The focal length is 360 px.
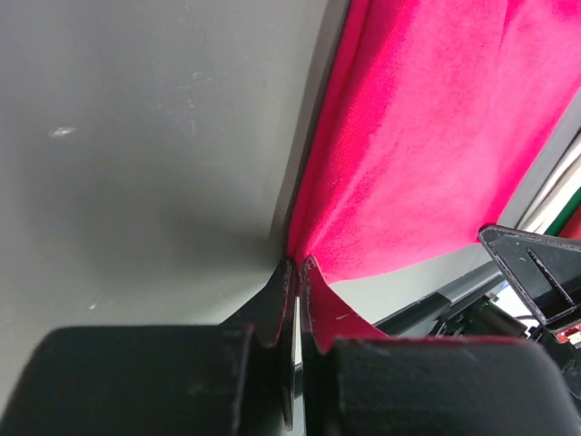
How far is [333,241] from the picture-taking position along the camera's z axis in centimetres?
15.5

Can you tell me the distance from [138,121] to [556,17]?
212 mm

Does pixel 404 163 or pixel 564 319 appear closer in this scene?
pixel 404 163

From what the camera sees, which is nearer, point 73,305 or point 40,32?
point 40,32

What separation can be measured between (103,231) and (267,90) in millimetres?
58

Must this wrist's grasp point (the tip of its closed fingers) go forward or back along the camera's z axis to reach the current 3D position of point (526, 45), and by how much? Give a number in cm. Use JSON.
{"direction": "forward", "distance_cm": 2.8}

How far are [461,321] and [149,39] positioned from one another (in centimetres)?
46.1

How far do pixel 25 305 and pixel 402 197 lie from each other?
0.152 metres

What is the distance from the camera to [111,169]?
0.084 metres

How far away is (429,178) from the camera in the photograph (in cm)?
18.3

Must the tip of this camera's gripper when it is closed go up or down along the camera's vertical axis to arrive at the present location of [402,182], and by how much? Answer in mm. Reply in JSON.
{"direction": "up", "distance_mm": 36}

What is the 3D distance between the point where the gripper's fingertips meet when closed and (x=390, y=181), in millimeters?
56

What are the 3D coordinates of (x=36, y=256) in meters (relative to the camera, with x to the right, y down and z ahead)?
(-0.061, 0.009, 0.083)

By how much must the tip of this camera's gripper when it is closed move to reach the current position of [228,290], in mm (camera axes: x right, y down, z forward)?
(-27, 8, -13)

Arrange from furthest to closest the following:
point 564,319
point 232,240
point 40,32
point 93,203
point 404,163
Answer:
point 564,319
point 404,163
point 232,240
point 93,203
point 40,32

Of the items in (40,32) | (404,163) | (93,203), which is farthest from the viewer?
(404,163)

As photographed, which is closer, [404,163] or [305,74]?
[305,74]

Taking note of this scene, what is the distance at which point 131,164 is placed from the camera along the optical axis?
0.283ft

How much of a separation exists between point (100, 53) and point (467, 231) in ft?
0.849

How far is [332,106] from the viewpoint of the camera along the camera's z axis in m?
0.117

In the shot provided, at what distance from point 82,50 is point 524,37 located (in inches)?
7.65

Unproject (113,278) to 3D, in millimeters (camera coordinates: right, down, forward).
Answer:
(-52, 17, 100)

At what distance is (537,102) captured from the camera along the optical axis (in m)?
0.219

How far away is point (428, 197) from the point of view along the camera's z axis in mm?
193

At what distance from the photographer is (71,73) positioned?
0.227 ft

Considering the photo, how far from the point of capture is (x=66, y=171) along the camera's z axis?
0.255 feet

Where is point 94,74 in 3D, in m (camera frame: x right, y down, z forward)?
(-0.041, -0.029, 0.072)
